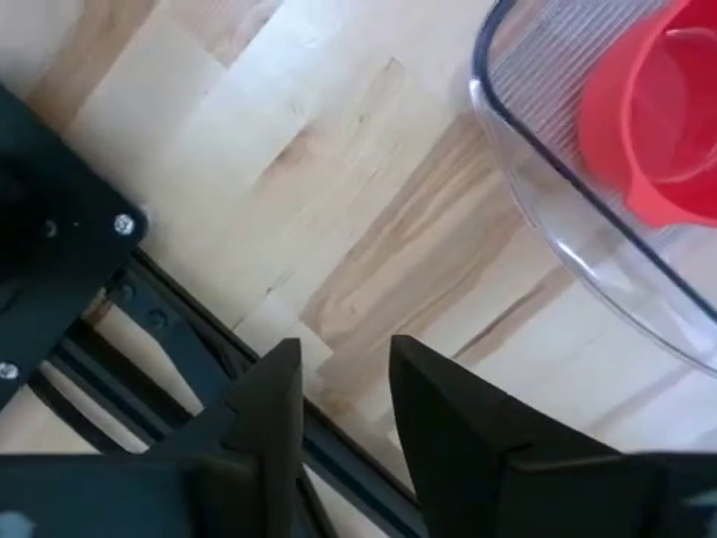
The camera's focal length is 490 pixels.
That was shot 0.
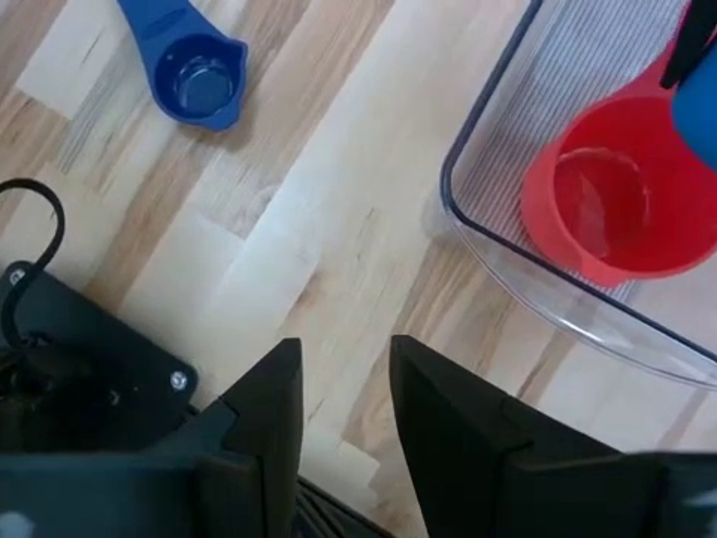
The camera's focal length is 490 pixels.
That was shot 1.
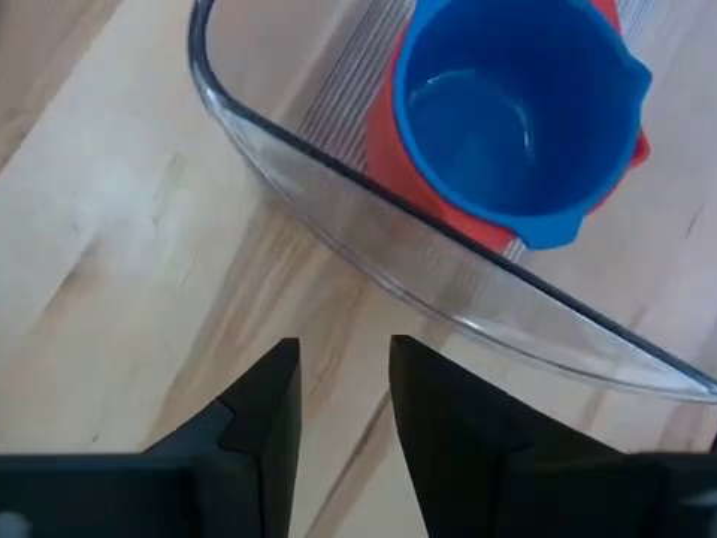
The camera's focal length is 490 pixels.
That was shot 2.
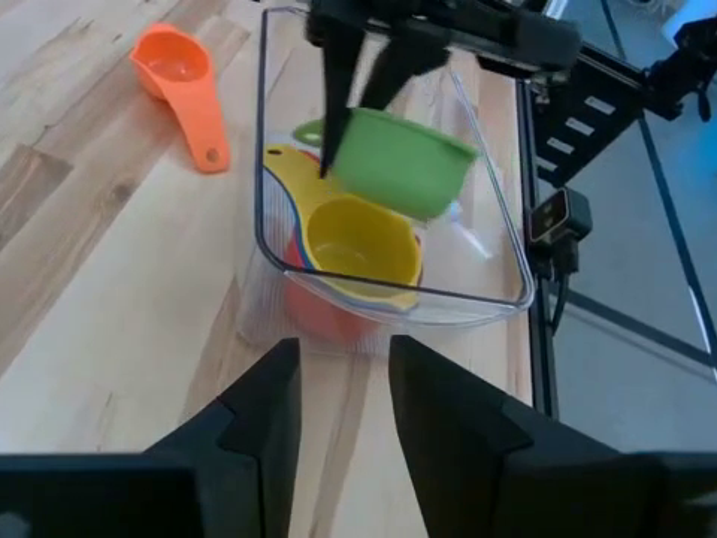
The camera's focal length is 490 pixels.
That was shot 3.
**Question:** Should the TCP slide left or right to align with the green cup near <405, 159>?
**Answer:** Right.

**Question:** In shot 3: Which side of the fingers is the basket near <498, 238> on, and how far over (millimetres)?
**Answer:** Right by 170 millimeters.

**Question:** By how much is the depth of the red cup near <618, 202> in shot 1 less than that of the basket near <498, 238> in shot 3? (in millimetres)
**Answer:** 180 millimeters.

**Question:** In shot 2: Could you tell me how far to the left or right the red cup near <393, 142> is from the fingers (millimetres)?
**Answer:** Right by 20 millimeters.

